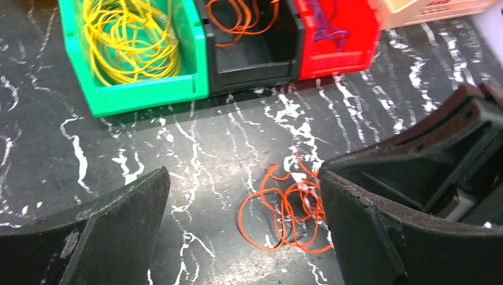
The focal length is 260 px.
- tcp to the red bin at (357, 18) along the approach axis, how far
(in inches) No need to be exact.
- Approximately 11 inches
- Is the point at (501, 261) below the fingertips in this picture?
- Yes
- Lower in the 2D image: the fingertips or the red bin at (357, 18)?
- The fingertips
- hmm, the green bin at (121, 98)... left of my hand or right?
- Left
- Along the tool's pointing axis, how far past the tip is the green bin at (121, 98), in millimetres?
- Approximately 117 millimetres
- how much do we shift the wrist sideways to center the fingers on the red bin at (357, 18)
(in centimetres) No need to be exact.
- Right: 16 centimetres
